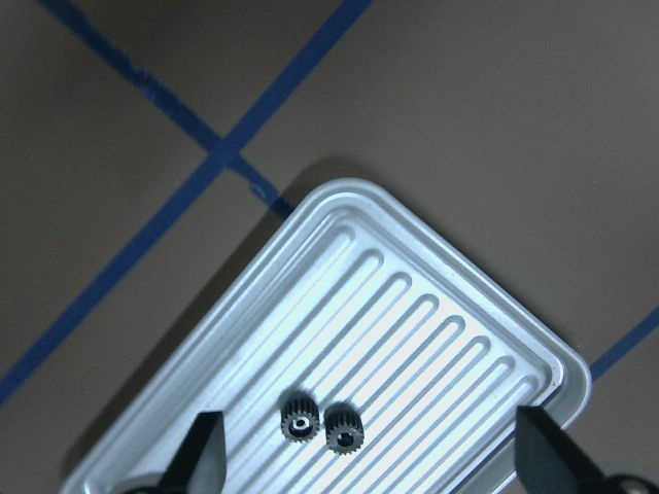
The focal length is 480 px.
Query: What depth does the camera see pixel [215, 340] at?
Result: Estimated at 25.7 centimeters.
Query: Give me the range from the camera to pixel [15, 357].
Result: Roughly 25.3 centimeters from the viewpoint.
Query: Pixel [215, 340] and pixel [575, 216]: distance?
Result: Around 20.3 centimeters, point to point.
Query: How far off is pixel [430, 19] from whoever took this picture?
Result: Looks like 22.5 centimeters.
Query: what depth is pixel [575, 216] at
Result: Its depth is about 25.4 centimeters.
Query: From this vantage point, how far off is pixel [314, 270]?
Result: 25.1 centimeters from the camera.
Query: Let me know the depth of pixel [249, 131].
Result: Approximately 23.2 centimeters.
